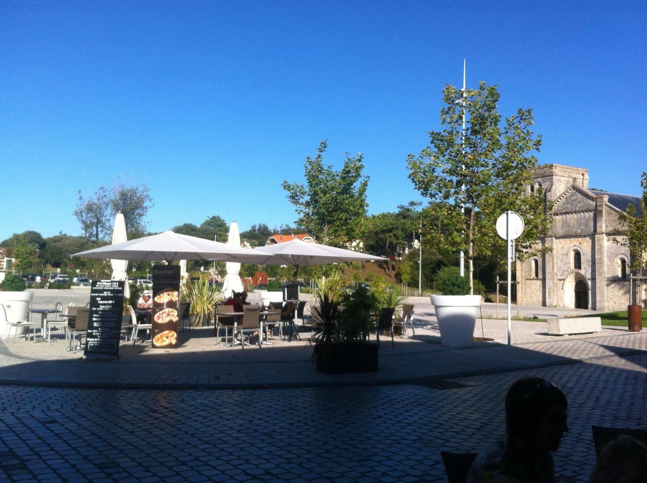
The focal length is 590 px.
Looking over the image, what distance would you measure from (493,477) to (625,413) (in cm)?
589

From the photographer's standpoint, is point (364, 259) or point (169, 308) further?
point (364, 259)

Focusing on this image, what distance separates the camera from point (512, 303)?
51871 mm

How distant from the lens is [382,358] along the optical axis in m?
11.9

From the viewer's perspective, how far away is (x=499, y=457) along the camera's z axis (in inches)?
81.9

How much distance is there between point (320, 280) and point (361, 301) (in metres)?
7.34

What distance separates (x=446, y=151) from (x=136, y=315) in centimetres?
934

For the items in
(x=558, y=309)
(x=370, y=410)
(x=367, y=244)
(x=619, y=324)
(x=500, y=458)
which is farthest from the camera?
(x=367, y=244)

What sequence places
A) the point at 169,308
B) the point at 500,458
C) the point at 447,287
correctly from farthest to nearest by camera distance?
the point at 447,287 > the point at 169,308 > the point at 500,458

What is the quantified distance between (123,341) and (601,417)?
433 inches

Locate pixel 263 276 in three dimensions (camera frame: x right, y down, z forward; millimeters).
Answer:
(-6431, 3681, 63065)

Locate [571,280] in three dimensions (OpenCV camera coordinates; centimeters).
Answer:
(1817, 289, 4366)

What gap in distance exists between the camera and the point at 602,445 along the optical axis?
2358 millimetres

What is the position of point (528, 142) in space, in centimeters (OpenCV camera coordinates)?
(574, -278, 1664)

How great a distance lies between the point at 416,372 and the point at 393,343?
4.11m

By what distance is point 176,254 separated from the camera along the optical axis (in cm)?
1414

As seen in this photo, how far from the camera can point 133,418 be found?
6.72 m

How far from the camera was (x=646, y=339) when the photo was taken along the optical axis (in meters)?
16.6

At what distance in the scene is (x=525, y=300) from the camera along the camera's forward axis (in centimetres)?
4740

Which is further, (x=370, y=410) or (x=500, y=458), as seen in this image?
(x=370, y=410)

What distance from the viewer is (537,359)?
11930mm

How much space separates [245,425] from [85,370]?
15.2 feet

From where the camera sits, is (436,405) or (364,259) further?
(364,259)
